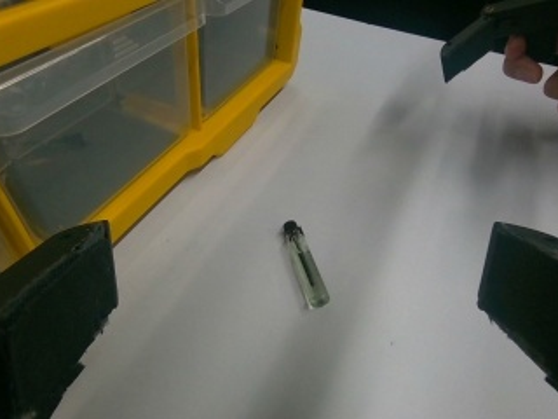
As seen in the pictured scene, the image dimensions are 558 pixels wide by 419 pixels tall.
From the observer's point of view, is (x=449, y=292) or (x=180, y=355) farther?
(x=449, y=292)

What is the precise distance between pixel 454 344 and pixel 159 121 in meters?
0.19

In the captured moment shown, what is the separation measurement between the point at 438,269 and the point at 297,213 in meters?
0.09

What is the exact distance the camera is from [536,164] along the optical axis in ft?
0.97

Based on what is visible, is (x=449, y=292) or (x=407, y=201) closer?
(x=449, y=292)

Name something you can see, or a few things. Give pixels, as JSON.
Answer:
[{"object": "glass vial", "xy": [306, 264]}]

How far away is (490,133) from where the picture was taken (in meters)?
0.32

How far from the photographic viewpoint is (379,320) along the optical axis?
19.0 centimetres

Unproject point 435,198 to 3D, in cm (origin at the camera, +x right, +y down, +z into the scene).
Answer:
(10.4, -0.8, 25.7)

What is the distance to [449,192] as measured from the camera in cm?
26.2

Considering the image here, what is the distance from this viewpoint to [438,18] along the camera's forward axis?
47.8cm

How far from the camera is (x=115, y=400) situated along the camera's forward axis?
151mm

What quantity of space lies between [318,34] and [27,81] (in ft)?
1.19

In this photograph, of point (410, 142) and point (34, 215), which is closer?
point (34, 215)

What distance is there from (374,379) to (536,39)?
0.24 m

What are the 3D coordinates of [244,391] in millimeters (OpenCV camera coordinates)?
(-15, 77, 159)

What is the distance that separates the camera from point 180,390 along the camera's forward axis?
0.16 m

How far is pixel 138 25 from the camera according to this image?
151 millimetres
